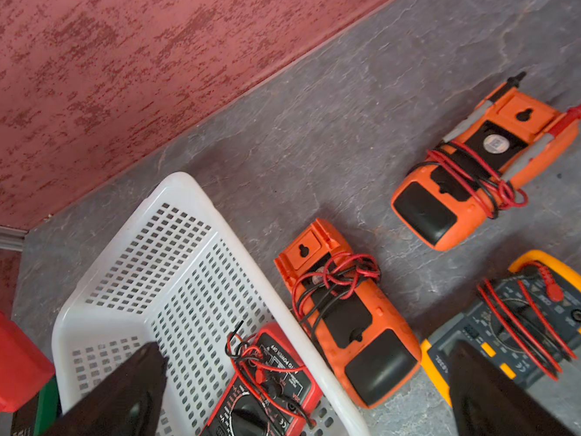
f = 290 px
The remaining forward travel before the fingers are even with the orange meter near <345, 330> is 12.8 cm.
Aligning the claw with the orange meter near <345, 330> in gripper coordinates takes 4.0 cm to the right and 14.0 cm down.
